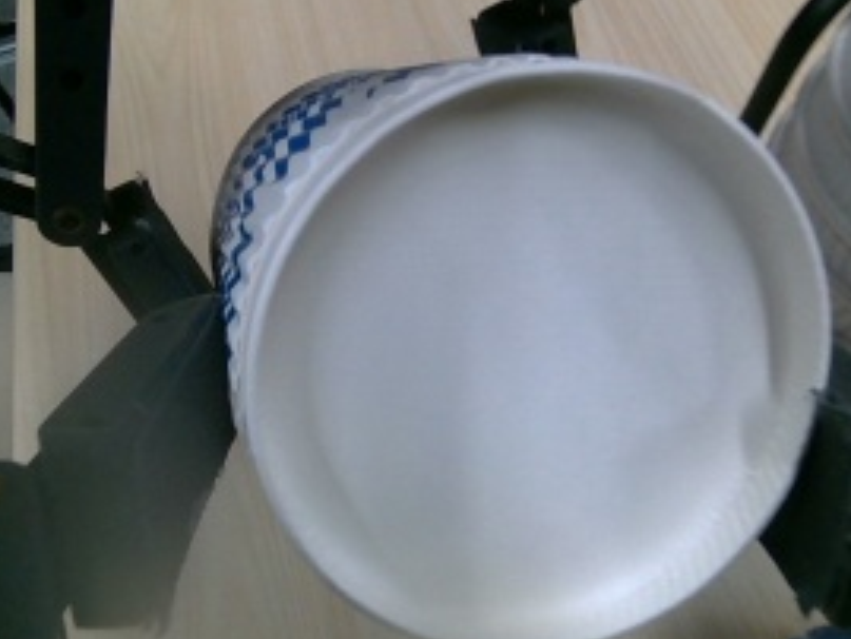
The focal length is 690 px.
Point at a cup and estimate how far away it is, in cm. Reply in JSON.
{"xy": [520, 270], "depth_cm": 7.1}
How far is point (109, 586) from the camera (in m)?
0.067
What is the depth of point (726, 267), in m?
0.073
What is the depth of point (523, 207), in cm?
7.0
